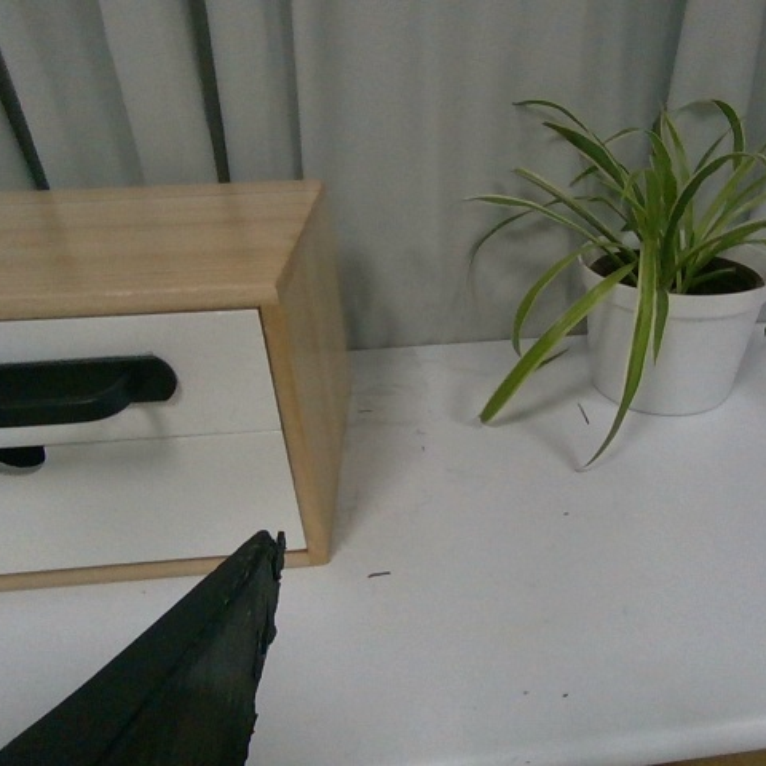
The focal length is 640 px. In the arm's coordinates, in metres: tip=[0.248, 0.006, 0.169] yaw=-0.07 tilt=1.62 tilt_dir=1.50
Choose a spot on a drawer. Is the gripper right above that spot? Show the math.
Drawer: pixel (222, 375)
Going straight down, the gripper lands: below the image
Error right in the image ≈ -0.147 m
Error up in the image ≈ 0.246 m
Image right, in the arm's axes = (cos(yaw), sin(yaw)) = (cos(-0.07), sin(-0.07)) = (0.998, -0.070)
Image up, in the arm's axes = (-sin(yaw), cos(yaw)) = (0.070, 0.998)
Move = error right * image right + error up * image up = -0.147 * (0.998, -0.070) + 0.246 * (0.070, 0.998) = (-0.129, 0.256) m
New position = tip + move = (0.248, 0.006) + (-0.129, 0.256) = (0.119, 0.262) m
Length of the move = sqrt((-0.129)^2 + 0.256^2) = 0.287 m
Lined up (within 0.02 m)? 0.287 >= 0.02, so no
